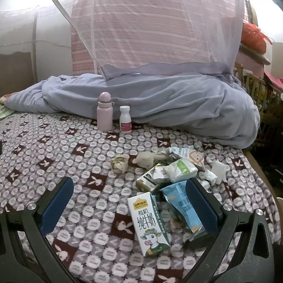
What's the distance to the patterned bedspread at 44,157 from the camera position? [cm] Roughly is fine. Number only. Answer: 38
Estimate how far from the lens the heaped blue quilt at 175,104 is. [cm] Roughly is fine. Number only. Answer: 47
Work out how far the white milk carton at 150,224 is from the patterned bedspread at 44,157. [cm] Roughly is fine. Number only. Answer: 41
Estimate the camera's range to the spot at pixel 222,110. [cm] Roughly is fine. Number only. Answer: 40
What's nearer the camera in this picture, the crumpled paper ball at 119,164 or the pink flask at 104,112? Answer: crumpled paper ball
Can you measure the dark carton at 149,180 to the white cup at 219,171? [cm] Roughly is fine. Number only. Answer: 20
